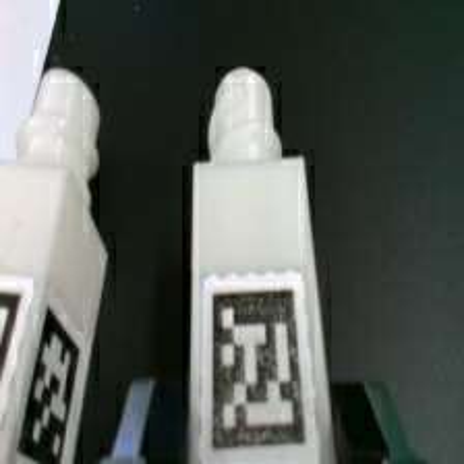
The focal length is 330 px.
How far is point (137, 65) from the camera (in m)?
0.142
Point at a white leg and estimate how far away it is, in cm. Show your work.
Pixel: (255, 249)
Endpoints: (191, 266), (313, 266)
Span in pixels = 313 - 191 = 122 px
Actual span: about 3.0 cm
Distance = focal length * actual span / span in pixels = 330 * 3.0 / 122 = 8.1 cm
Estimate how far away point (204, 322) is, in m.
0.075
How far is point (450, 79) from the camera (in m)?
0.141
